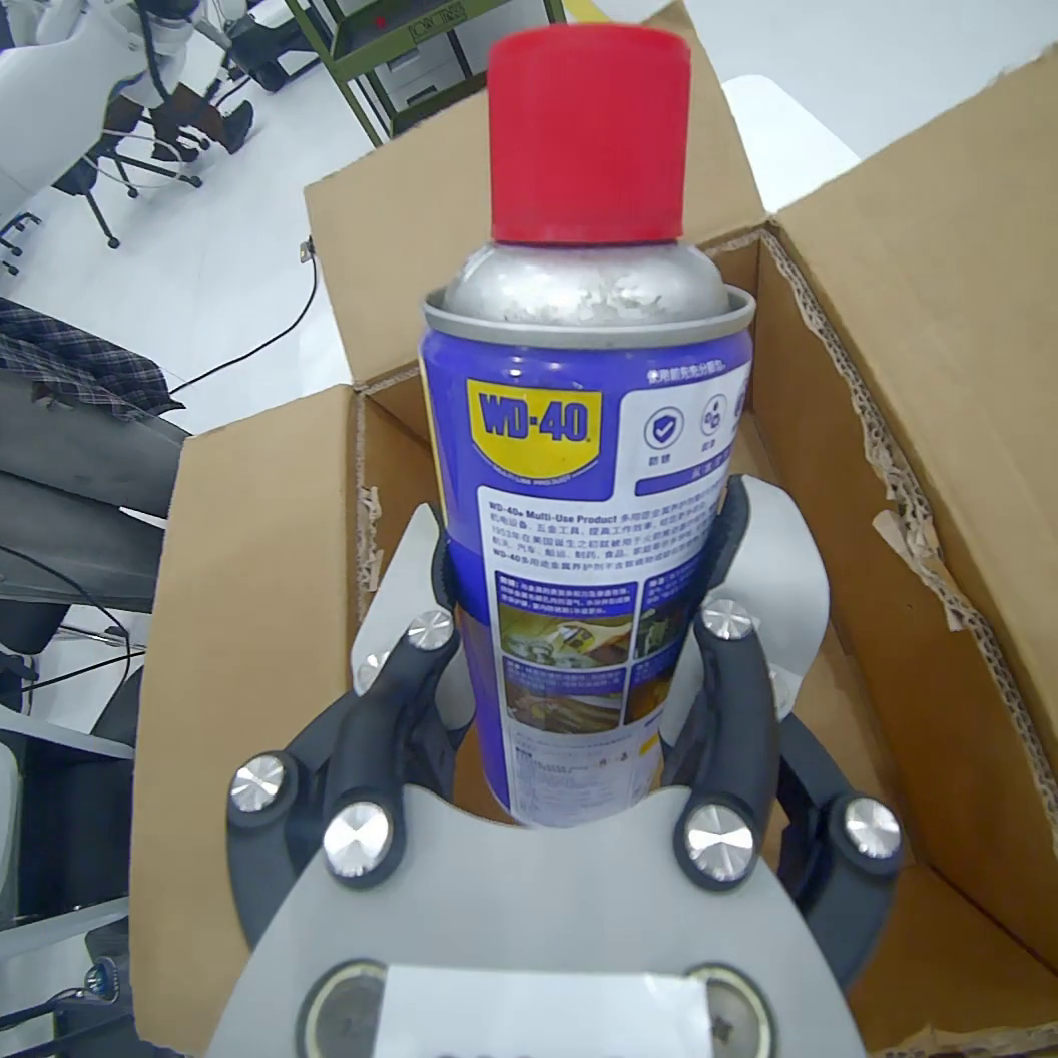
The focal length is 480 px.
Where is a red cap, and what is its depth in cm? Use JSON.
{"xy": [588, 108], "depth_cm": 6.9}
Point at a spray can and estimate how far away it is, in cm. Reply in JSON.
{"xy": [588, 351], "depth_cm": 7.2}
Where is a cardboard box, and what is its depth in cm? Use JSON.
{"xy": [984, 391], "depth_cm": 14.6}
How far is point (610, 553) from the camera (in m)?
0.090
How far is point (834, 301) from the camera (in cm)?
18.1
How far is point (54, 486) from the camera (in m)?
0.725
